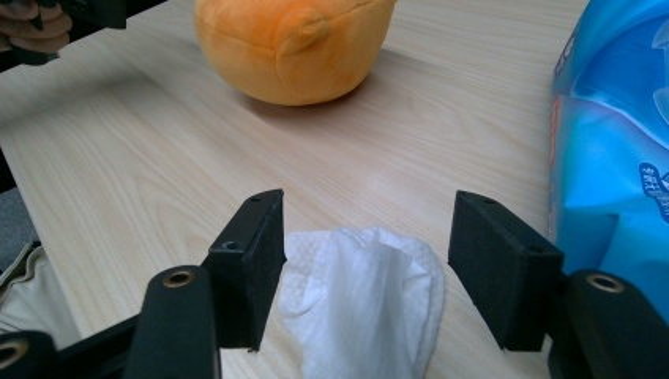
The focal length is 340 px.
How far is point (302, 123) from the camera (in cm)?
26.2
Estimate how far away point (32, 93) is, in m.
0.38
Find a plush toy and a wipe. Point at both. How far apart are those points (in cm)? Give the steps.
Plush toy: at (291, 49), depth ≈ 20.9 cm
Wipe: at (360, 296), depth ≈ 13.3 cm
Offset across the image ≈ 13.2 cm
Depth offset = 20.9 - 13.3 = 7.6 cm
Total distance = √(offset across the image² + depth offset²) = √(13.2² + 7.6²) = 15.2 cm
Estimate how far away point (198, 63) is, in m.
0.36
